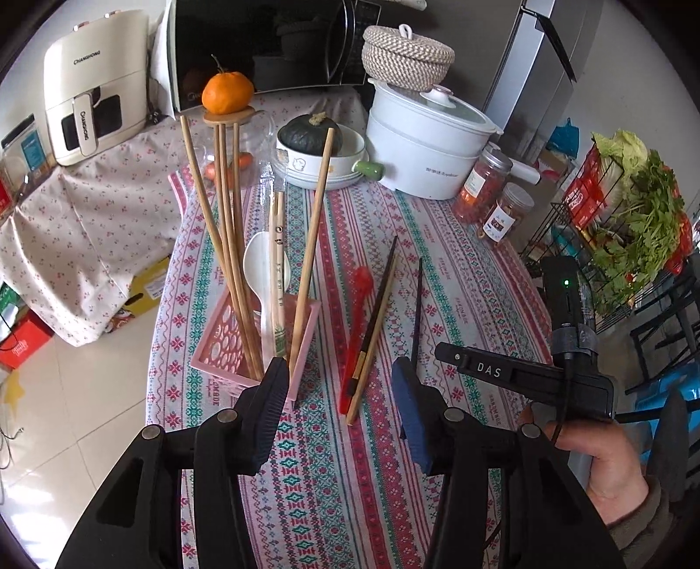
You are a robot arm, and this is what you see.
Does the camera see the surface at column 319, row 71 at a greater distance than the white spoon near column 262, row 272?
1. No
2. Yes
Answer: 2. Yes
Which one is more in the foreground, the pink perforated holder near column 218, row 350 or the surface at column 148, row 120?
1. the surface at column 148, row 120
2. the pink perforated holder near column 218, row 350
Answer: 2. the pink perforated holder near column 218, row 350
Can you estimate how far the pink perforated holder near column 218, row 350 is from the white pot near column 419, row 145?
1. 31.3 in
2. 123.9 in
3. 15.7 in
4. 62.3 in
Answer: 3. 15.7 in
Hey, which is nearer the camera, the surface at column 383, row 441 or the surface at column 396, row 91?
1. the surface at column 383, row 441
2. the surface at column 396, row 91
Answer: 1. the surface at column 383, row 441
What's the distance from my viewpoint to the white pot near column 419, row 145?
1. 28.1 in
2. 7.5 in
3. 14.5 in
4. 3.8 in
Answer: 3. 14.5 in
